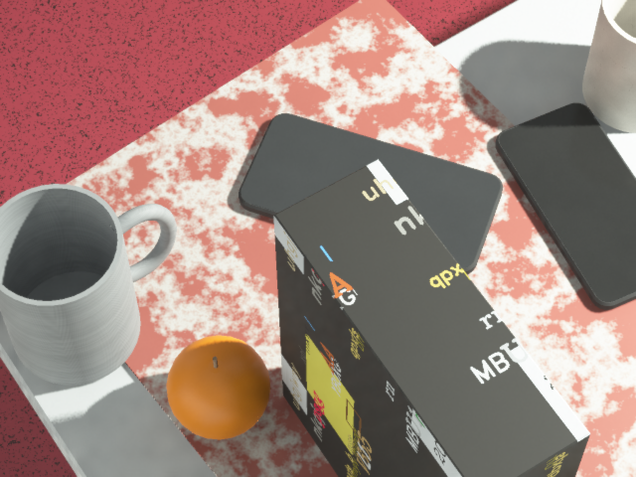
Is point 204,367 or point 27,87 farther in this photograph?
point 27,87

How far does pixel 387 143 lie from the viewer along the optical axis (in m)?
1.06

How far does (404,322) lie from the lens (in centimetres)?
76.9

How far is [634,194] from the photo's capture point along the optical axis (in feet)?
3.43

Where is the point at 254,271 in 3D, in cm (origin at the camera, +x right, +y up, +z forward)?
(-4.0, -2.1, 102.6)

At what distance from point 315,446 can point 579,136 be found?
27.7 cm

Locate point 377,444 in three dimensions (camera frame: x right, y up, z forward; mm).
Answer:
(31, -106, 838)

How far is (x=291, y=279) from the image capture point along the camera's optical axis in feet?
2.72

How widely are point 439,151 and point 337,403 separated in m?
0.26

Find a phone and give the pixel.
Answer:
[579, 197]

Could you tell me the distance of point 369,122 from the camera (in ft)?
3.55

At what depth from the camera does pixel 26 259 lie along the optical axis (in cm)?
98.5

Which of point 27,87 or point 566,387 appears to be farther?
point 27,87

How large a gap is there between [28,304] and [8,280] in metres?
0.08

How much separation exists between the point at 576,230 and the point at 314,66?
215 millimetres

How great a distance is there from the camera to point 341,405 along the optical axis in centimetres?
86.5

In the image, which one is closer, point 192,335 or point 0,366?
point 192,335

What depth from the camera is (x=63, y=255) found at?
1003 millimetres
